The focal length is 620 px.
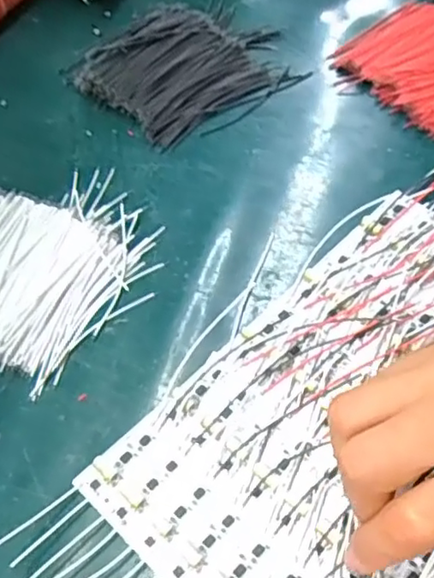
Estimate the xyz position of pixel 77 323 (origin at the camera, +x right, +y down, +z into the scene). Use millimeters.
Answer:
(-70, 19, 321)

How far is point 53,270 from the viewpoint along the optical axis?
0.334 metres

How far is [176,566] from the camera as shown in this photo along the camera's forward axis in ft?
0.806

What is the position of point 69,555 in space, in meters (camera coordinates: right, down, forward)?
(-0.061, 0.110, 0.251)

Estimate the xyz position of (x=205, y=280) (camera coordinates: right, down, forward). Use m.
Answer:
(-0.006, -0.004, 0.330)

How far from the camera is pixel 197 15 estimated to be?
0.438m

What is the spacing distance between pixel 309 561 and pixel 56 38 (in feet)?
1.238

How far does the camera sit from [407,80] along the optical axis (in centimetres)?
38.8

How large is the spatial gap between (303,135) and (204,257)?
0.349ft

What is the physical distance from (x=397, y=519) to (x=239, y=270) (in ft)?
0.565

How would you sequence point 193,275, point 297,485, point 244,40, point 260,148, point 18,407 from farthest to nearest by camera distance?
point 244,40, point 260,148, point 193,275, point 18,407, point 297,485

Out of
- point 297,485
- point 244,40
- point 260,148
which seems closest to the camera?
point 297,485

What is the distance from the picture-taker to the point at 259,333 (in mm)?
305

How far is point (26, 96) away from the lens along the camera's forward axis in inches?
16.57

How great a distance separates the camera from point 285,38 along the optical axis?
434 mm

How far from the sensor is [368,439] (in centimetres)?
19.1

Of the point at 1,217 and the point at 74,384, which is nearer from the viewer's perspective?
the point at 74,384

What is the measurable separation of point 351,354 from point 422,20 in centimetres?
25.0

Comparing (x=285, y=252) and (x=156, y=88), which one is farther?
(x=156, y=88)

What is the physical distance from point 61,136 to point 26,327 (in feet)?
0.452

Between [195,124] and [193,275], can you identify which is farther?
[195,124]

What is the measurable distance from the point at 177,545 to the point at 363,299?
148 millimetres

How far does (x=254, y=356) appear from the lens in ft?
0.975
